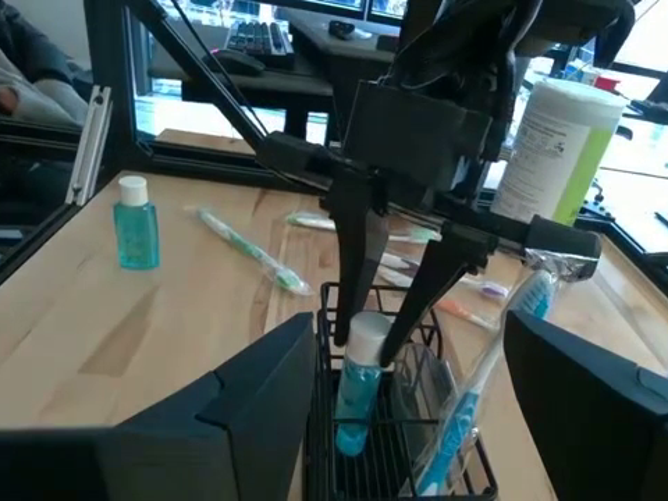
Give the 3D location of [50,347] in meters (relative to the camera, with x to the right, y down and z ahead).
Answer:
(-0.217, 0.075, 0.366)

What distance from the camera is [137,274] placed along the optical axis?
0.454 metres

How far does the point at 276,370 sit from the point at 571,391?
5.0 cm

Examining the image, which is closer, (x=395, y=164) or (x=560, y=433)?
(x=560, y=433)

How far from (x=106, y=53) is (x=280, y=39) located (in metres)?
0.615

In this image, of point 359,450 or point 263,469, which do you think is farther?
point 359,450

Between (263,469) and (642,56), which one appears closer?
(263,469)

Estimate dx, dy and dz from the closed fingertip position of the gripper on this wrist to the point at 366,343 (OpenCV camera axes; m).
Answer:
(-0.003, 0.030, 0.130)

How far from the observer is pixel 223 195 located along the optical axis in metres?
0.621

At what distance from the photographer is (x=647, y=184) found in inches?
136.56

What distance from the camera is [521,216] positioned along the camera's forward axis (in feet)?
1.837

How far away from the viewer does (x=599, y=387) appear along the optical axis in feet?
0.216

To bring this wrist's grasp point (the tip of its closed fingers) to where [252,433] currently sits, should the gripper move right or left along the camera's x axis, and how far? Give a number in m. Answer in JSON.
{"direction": "left", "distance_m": 0.032}

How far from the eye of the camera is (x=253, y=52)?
0.980 m

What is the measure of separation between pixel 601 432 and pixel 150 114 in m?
0.724

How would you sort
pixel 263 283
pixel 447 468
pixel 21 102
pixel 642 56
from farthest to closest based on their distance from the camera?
1. pixel 642 56
2. pixel 21 102
3. pixel 263 283
4. pixel 447 468

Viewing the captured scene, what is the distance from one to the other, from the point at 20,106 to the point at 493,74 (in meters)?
1.274

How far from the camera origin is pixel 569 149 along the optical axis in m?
0.500

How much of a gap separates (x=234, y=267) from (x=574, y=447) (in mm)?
436

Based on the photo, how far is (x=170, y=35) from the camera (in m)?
0.565

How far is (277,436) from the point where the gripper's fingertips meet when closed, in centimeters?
4.4

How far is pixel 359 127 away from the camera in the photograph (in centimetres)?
18.5

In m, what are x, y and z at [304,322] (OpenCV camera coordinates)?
(-0.006, 0.016, 0.099)

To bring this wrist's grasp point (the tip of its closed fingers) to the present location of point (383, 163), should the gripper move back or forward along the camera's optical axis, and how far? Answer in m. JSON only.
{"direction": "forward", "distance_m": 0.076}

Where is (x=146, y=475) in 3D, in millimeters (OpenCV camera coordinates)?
(-17, 20, 42)

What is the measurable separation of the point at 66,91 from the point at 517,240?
4.834ft

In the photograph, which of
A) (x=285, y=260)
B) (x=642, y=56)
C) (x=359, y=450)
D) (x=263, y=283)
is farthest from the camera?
(x=642, y=56)
